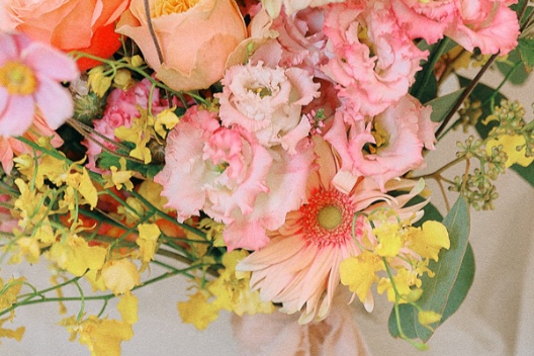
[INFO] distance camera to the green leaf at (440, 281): 87.0 cm
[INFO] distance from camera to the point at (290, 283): 83.3 cm
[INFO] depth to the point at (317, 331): 91.2 cm
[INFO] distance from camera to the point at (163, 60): 81.1 cm
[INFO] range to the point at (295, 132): 80.3 cm
